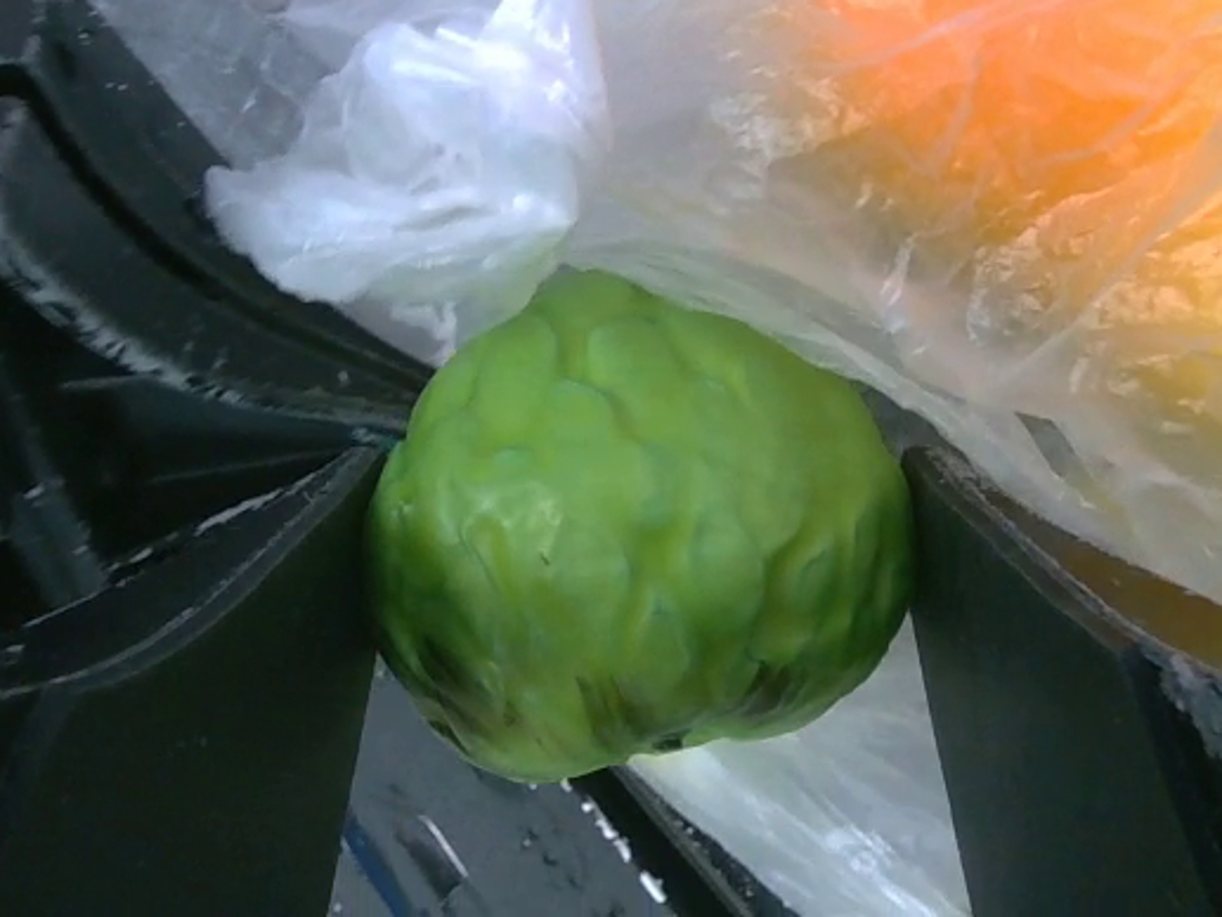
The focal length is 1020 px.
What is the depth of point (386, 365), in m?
0.18
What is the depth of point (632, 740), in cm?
11.0
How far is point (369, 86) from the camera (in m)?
0.15
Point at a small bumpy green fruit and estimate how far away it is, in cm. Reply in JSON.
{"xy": [639, 549], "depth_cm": 10.7}
